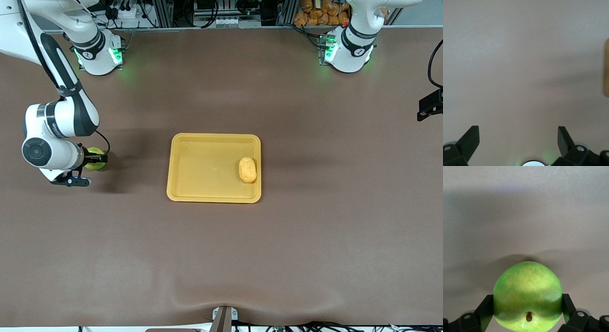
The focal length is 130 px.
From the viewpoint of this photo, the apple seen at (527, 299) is 13 centimeters away.
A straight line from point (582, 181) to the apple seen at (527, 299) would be 14 centimeters long.
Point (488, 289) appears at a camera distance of 22 centimeters.
